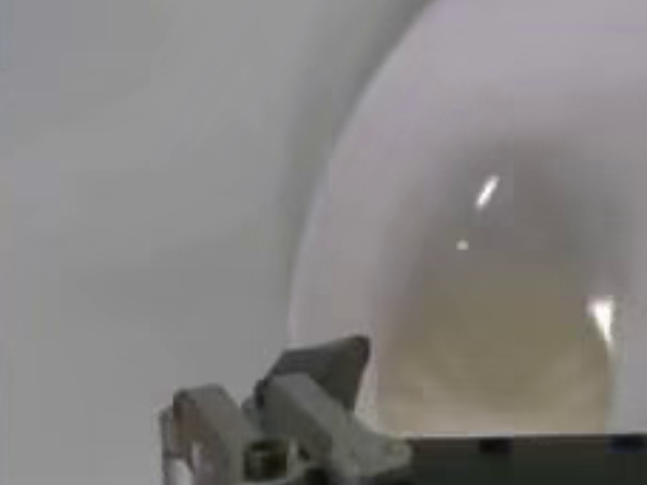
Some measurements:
> Check: the spot at pixel [563, 239] nearer than 0.2m to camera? Reply YES or NO.
NO
> The spot at pixel [455, 330] is how far from the camera in meters? Round it.
0.33
> In this picture, how far from the camera is the spot at pixel [137, 15] in meters? Round it.
0.35
> what depth is the spot at pixel [463, 163] at
Use meters. Round it.
0.32
> between the spot at pixel [546, 109] and the spot at pixel [608, 480] which is further from camera
spot at pixel [546, 109]
> Compute the depth of the spot at pixel [80, 407] in camera coordinates. Use meters. Round it.
0.36
